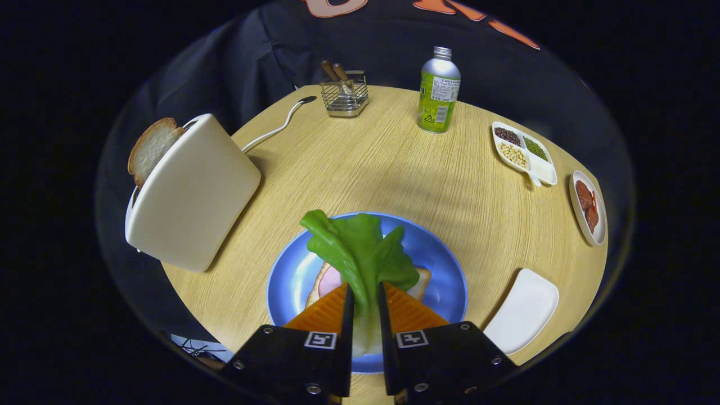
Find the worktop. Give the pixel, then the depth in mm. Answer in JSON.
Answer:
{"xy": [383, 168], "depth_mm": 274}

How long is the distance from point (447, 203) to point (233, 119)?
100.0 centimetres

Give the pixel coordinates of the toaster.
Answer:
(193,191)

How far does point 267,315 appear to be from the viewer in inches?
6.89

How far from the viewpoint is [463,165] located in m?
0.262

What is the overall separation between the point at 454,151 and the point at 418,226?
0.646 feet

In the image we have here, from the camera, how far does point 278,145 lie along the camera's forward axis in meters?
0.339

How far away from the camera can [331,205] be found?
25.1 cm

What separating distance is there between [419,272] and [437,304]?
0.048m

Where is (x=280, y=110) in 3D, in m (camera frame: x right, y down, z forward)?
(-0.252, -0.338, 0.431)

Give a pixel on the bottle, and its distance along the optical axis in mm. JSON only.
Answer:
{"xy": [438, 90], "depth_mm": 209}

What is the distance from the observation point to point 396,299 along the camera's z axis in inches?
4.43

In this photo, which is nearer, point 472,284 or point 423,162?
point 472,284

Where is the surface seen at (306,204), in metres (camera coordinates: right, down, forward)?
(-0.084, -0.009, 0.255)

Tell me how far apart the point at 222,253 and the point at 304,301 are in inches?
6.76

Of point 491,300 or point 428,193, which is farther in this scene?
point 428,193

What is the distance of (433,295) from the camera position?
0.165 meters

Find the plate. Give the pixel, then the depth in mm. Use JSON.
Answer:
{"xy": [444, 270], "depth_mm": 168}

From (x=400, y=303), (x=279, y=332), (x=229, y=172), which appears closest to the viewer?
(x=279, y=332)

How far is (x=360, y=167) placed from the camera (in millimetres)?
280

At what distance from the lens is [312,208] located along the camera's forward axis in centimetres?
25.0
